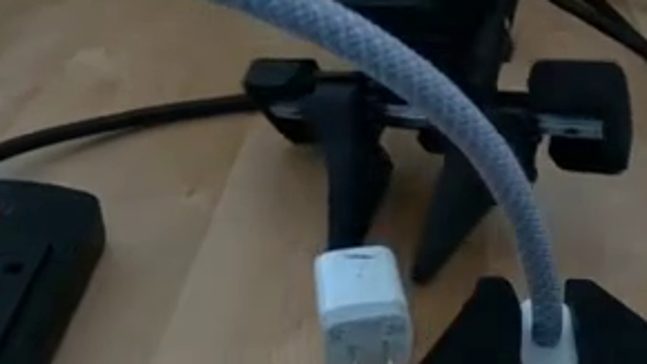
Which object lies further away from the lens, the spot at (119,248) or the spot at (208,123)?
The spot at (208,123)

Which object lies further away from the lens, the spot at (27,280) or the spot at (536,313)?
The spot at (27,280)

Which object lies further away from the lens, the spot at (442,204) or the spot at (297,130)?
The spot at (297,130)

